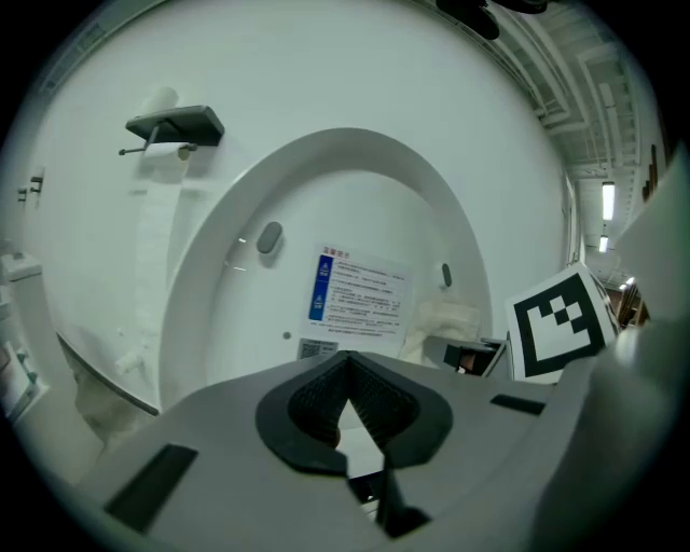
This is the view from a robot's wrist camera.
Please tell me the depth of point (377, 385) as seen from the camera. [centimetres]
6.8
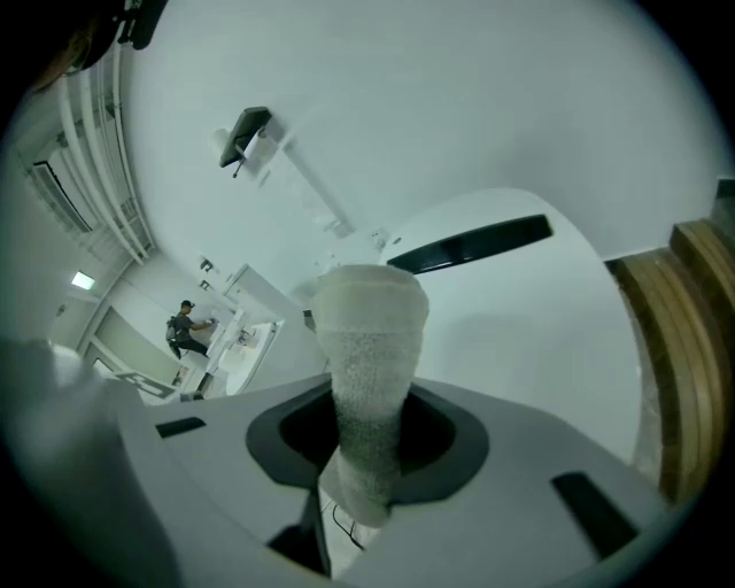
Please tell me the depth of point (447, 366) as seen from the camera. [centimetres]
19.3
